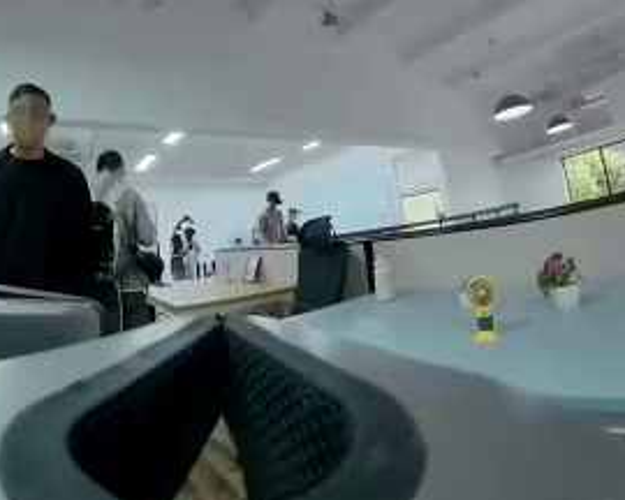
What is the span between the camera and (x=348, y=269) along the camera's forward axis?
5.983 ft

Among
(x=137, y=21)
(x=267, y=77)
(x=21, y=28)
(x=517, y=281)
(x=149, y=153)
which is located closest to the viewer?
(x=517, y=281)

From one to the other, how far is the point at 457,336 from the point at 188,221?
16.557 ft

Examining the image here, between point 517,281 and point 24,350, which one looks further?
point 517,281

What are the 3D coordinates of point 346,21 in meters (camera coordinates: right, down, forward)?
(0.557, -2.842, 3.850)

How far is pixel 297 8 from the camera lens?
3.250 meters

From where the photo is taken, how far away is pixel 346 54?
410.9cm

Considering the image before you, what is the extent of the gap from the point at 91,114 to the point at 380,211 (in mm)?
4823

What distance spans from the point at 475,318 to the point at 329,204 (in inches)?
194.60

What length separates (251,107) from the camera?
323.8cm

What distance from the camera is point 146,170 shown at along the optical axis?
196.08 inches

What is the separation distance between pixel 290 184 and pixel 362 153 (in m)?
1.369

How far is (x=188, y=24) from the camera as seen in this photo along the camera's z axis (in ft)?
9.070

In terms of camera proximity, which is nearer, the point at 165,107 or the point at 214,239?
the point at 165,107

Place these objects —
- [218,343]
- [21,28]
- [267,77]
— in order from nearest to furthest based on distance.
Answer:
1. [218,343]
2. [21,28]
3. [267,77]

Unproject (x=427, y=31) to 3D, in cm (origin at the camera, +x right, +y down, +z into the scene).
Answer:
(182.0, -300.5, 438.3)

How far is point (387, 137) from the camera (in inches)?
180.54

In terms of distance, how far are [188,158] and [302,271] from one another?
3982 millimetres

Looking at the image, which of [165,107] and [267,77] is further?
[267,77]

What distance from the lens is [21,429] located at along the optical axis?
50mm

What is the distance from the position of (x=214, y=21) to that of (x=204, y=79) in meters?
0.731

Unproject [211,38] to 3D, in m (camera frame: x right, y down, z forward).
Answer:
(-0.966, -2.105, 2.932)

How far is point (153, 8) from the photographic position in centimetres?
252.4
